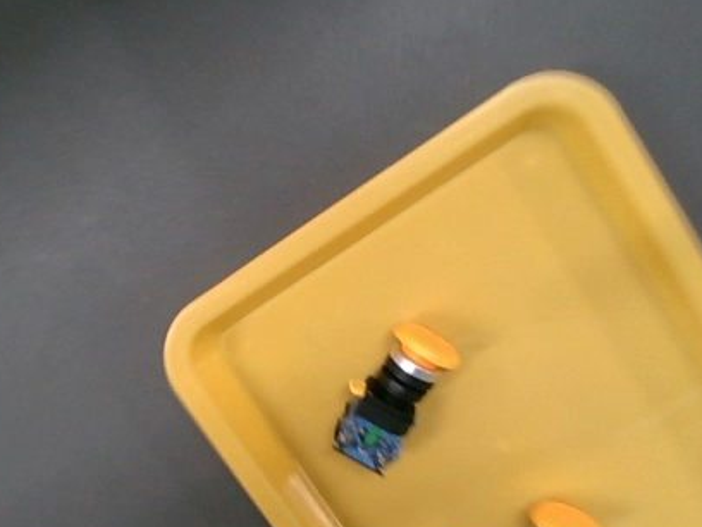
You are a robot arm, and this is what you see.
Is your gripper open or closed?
I can't tell, because no part of my gripper is visible in the picture.
How far off is the spot at pixel (0, 148) from whoever took this picture?
37.8 centimeters
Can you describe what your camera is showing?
A yellow tray sits on a dark grey surface, holding a push-button switch with an orange cap and a black and blue body, with another orange object partly visible at the bottom edge.
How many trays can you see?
I can see one tray.
The spot at pixel (314, 176) is how far from the camera?
37.2 centimeters
